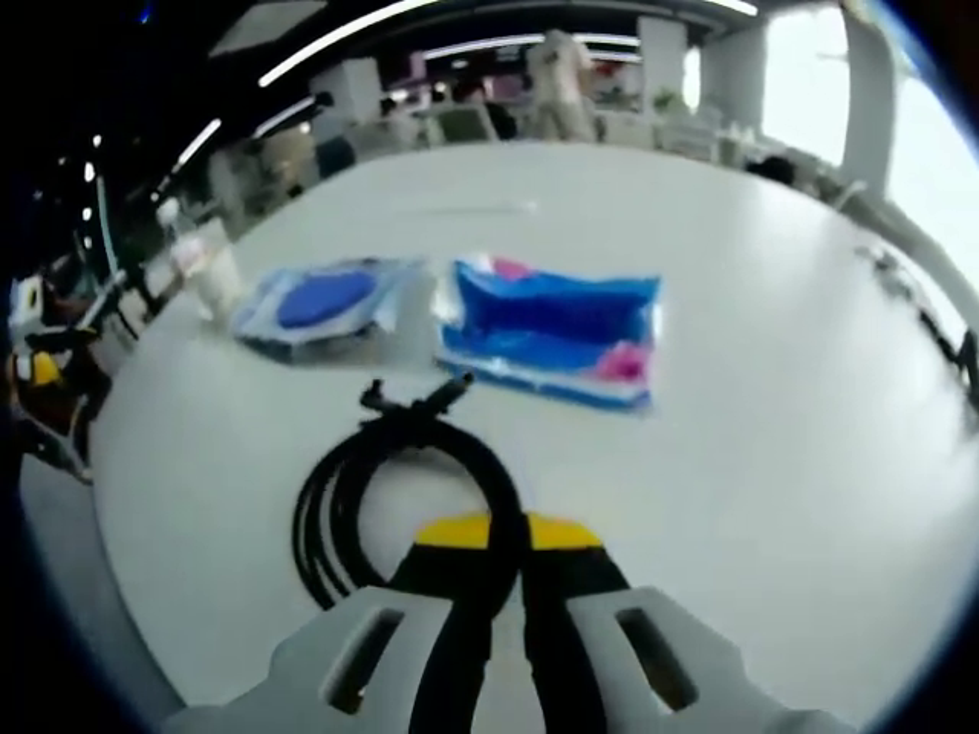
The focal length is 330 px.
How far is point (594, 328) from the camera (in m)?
0.185
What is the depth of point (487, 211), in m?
0.364
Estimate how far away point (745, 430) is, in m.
0.144
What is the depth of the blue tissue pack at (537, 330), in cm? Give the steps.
Physical size ~ 13.0 cm
Opposite edges: (436, 318), (652, 345)
Size in the image = sqrt((652 - 436)**2 + (345 - 318)**2) = 218 px
Distance from the camera = focal length * physical size / size in the image = 330 * 13.0 / 218 = 19.7 cm
